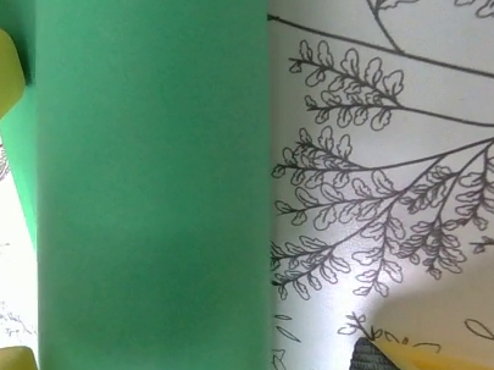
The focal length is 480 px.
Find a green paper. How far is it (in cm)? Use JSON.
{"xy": [155, 182], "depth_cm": 7.3}
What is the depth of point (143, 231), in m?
0.074
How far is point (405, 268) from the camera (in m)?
0.086
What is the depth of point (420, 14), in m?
0.070
